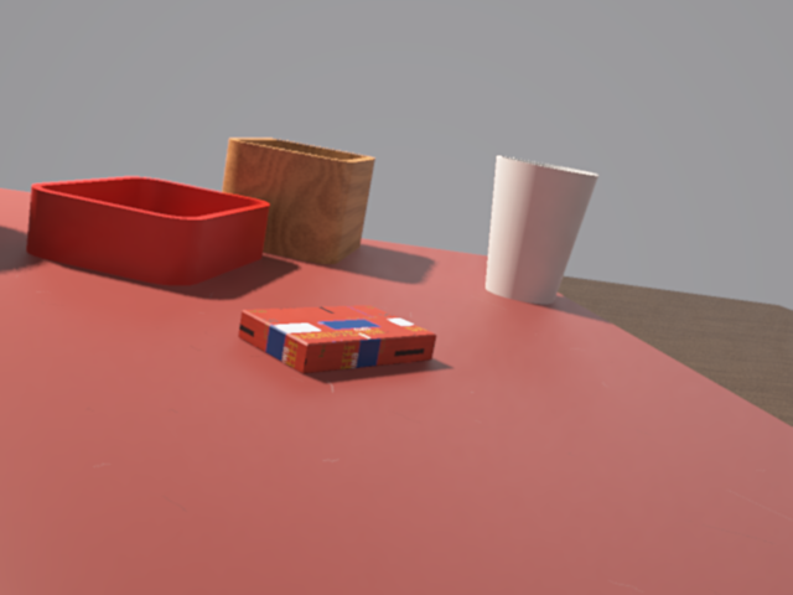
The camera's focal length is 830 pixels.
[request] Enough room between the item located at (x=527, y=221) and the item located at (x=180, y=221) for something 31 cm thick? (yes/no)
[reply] No.
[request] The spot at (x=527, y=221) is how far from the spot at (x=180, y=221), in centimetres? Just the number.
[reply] 27
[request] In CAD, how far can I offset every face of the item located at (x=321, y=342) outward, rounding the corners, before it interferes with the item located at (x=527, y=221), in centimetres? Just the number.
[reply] 20
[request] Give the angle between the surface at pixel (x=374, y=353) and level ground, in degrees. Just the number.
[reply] 90
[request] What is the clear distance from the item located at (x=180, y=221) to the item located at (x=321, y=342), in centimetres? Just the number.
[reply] 10
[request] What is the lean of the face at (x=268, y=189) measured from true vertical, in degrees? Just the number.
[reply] 0
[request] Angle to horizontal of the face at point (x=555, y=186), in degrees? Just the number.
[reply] 83
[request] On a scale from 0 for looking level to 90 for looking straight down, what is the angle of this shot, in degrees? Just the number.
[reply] 12
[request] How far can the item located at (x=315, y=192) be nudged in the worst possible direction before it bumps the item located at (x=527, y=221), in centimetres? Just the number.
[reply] 11
